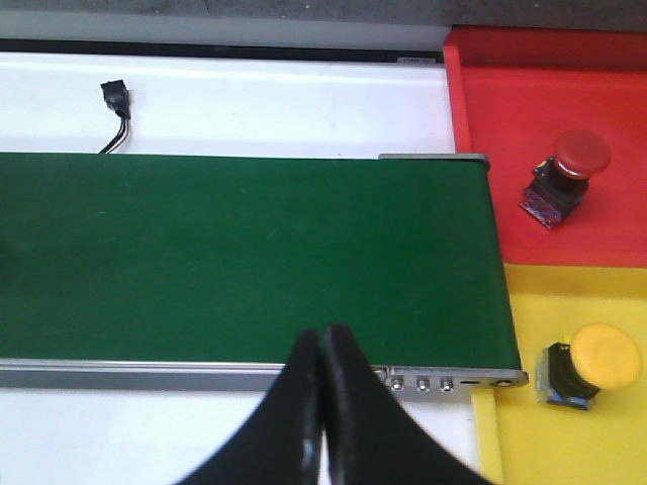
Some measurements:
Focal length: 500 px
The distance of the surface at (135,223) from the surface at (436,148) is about 264 millimeters.
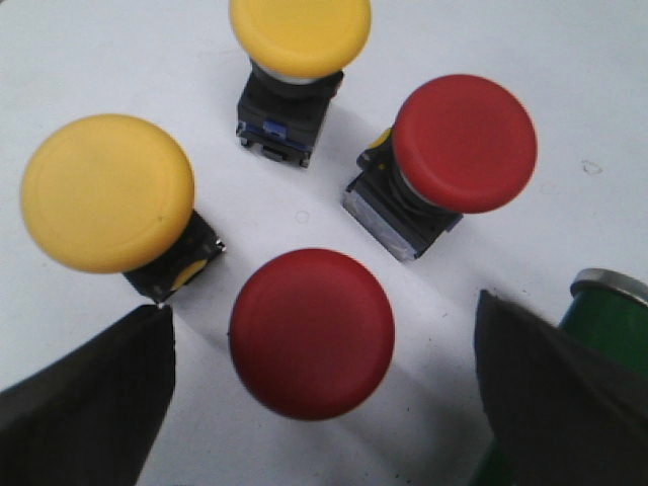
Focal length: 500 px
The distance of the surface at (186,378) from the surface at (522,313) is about 122 millimeters.
